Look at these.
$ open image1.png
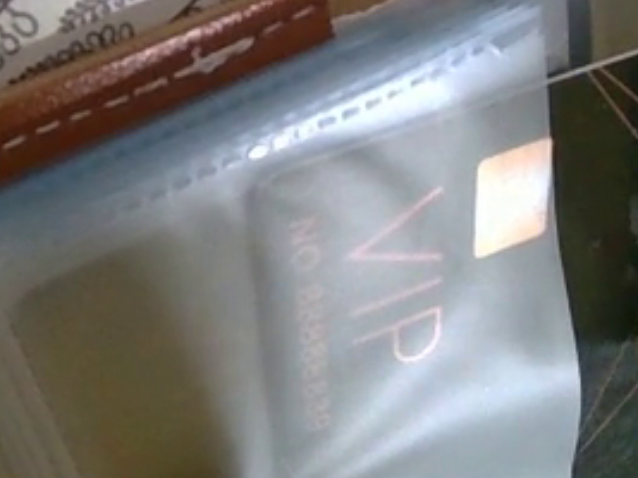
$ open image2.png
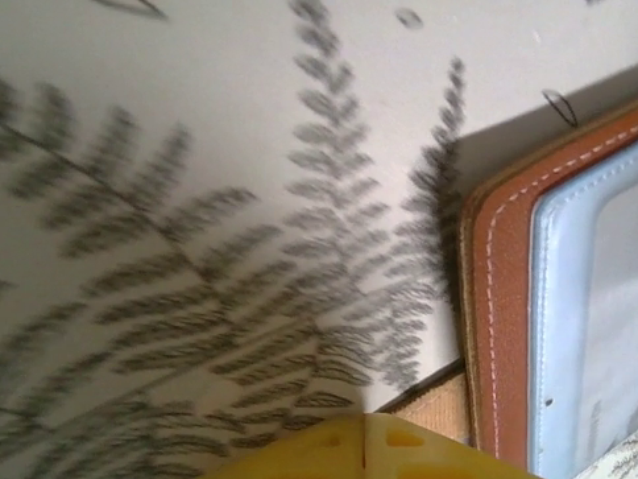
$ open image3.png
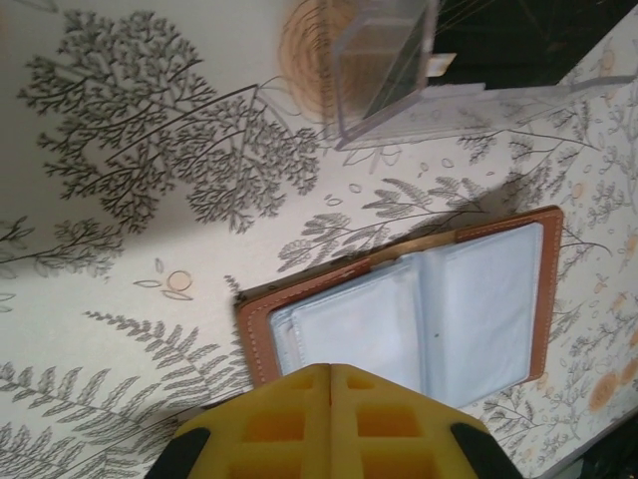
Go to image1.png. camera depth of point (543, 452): 115 millimeters.
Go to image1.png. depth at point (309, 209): 82 millimeters.
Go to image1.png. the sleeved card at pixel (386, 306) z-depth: 91 millimeters.
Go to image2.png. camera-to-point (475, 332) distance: 87 millimeters.
